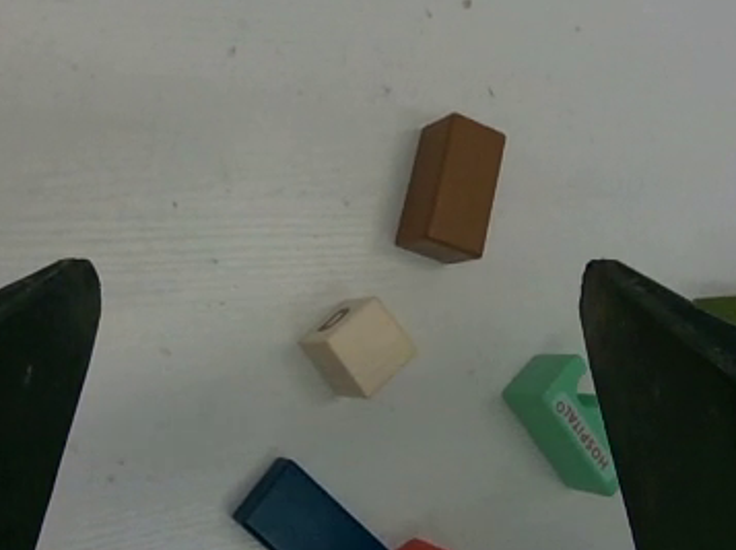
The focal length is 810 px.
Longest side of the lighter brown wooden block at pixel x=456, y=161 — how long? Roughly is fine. 6 cm
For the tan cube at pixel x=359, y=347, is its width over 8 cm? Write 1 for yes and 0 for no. 0
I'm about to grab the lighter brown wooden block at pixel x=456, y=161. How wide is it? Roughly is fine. 4 cm
